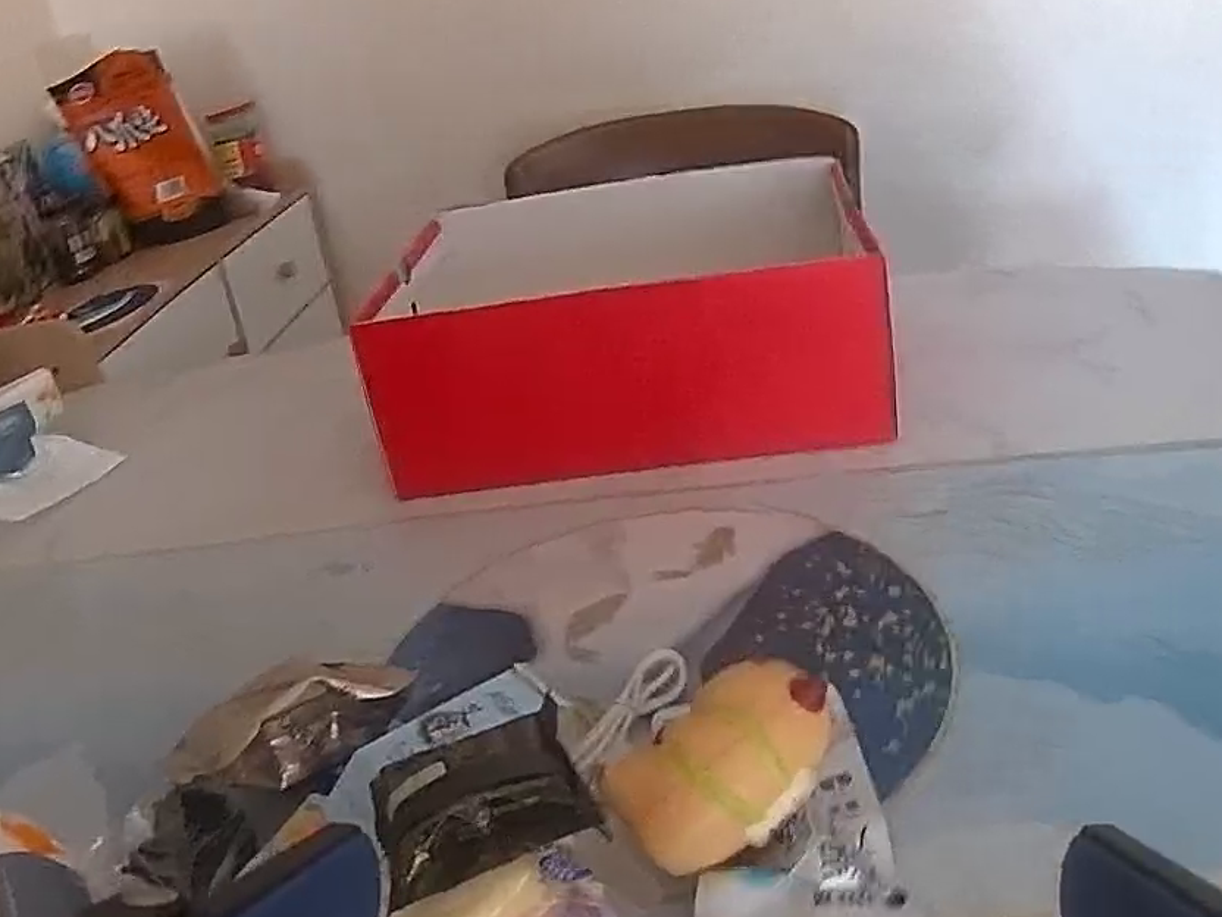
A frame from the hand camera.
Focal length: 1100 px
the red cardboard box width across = 276 millimeters
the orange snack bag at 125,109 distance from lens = 1084 millimeters
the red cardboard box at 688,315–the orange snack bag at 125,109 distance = 994 millimeters
